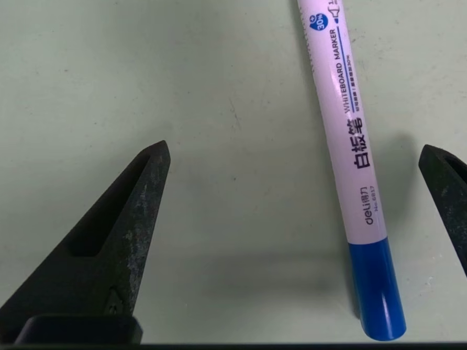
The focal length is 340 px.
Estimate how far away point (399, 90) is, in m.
0.137
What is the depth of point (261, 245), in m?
0.146
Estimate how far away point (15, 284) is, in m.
0.160
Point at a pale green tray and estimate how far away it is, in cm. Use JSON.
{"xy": [90, 77], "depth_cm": 15.1}
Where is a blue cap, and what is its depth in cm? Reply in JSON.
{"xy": [378, 291], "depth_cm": 12.8}
